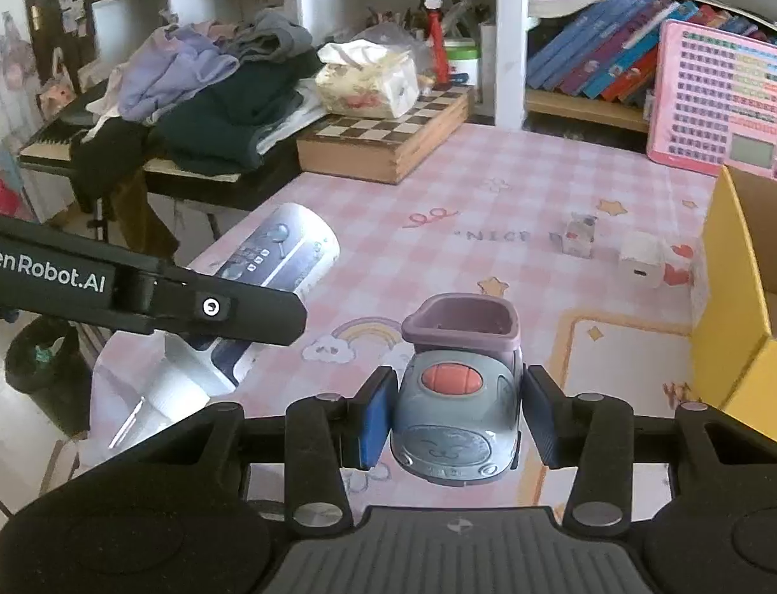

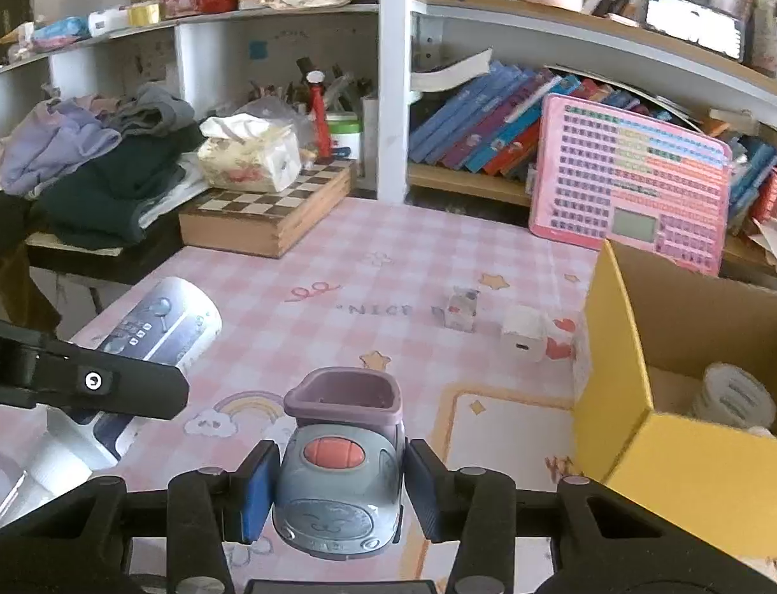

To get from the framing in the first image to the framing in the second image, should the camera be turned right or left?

right

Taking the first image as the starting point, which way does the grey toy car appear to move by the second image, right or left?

left

